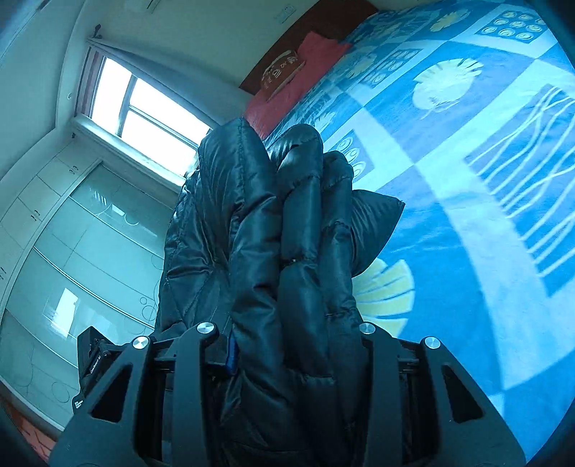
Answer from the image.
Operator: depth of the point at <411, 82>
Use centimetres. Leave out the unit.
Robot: 25.9
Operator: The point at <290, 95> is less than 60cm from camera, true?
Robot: no
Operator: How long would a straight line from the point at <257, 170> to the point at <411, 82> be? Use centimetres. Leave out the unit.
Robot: 33.9
